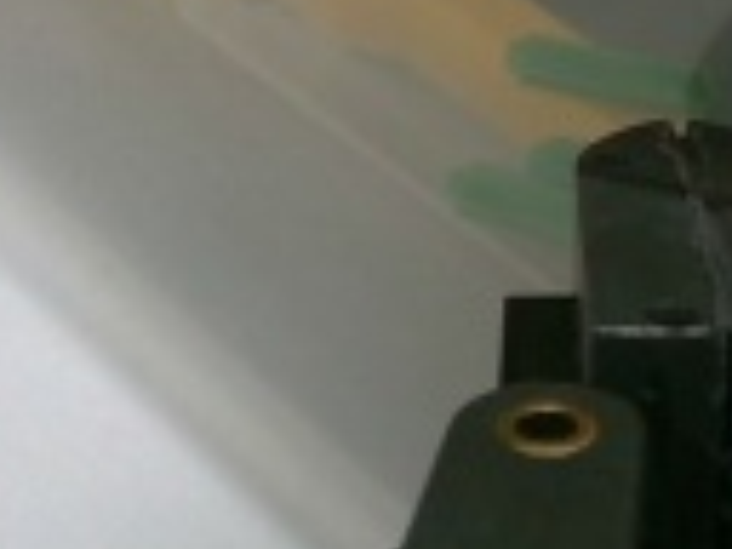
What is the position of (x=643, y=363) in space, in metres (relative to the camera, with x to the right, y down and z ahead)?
(0.017, 0.005, 0.075)

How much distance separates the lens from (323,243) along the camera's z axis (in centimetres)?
17.0

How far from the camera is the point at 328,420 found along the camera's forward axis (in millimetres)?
155

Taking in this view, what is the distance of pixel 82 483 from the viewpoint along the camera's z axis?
0.15 meters

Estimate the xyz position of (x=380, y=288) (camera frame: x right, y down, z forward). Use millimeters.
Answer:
(3, 2, 166)

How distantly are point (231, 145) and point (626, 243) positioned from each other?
103 mm

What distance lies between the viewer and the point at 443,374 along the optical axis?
0.16 m

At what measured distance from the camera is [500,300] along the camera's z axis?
165 mm

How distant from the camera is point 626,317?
76 mm

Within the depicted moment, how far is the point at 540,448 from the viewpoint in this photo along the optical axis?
6.9 cm

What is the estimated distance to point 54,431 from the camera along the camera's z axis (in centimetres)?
15.3

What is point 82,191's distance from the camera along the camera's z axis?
0.567 ft

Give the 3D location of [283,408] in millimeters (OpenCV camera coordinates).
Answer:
(-9, 16, 156)
